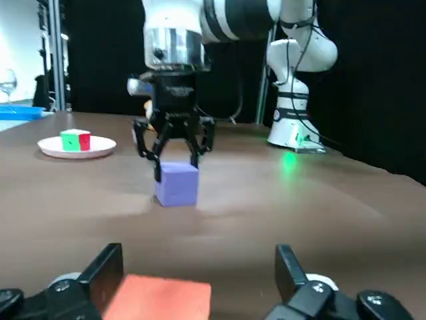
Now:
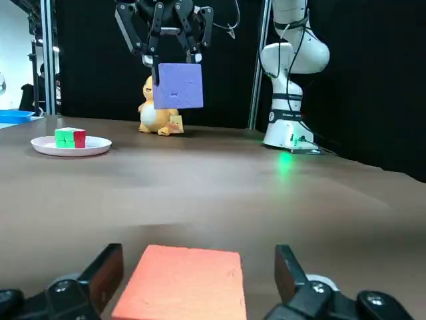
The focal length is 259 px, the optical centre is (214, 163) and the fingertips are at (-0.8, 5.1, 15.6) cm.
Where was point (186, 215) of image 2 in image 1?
[187, 219]
